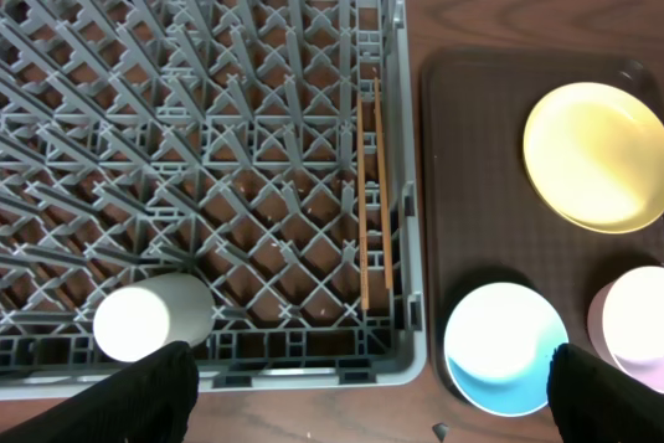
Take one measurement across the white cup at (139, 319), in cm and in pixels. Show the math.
Real size ≈ 10.1 cm
Endpoints: (93, 331), (214, 302)
Size in the image = √((214 - 93)² + (331 - 302)²) = 124 px
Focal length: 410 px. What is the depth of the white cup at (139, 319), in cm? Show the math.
Distance from the camera = focal length · real size / size in the image = 410 · 10.1 / 124 = 33.4 cm
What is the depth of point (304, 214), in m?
0.432
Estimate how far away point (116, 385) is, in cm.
7.0
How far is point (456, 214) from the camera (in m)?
0.449
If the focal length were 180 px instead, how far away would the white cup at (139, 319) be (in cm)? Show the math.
Distance from the camera = focal length · real size / size in the image = 180 · 10.1 / 124 = 14.7 cm
